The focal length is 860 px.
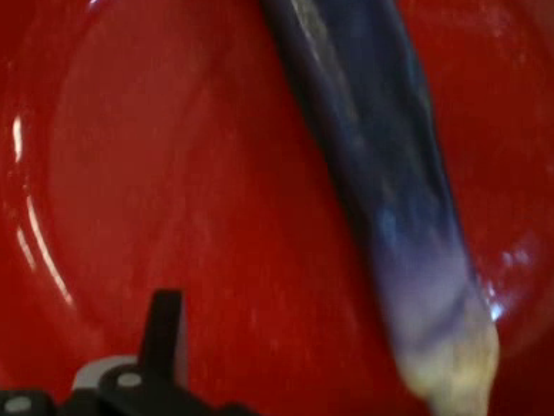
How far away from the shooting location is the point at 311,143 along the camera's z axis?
11.58 inches

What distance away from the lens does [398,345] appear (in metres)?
0.254

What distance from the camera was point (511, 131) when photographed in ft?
0.956

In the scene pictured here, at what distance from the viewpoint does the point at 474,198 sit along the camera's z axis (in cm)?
28.8

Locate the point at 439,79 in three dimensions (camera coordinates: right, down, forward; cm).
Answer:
(5.5, -4.4, 29.6)

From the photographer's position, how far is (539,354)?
0.271 metres

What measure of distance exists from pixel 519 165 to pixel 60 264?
0.155 m

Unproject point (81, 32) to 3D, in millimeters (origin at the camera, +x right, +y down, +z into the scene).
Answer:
(-70, -63, 303)

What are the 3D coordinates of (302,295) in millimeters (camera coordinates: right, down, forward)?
(8, 29, 285)

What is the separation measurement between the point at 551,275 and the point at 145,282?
0.426ft

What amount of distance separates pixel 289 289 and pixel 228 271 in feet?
0.069

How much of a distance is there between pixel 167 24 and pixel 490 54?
112 mm

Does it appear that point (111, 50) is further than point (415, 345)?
Yes

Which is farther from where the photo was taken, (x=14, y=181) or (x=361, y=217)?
(x=14, y=181)

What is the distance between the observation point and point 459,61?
0.974ft

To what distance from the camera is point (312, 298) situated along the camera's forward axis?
11.21 inches

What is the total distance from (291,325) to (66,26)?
132mm

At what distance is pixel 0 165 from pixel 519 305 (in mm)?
176

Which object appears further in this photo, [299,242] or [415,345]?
[299,242]

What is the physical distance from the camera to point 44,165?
0.295m

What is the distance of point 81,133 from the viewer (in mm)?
298
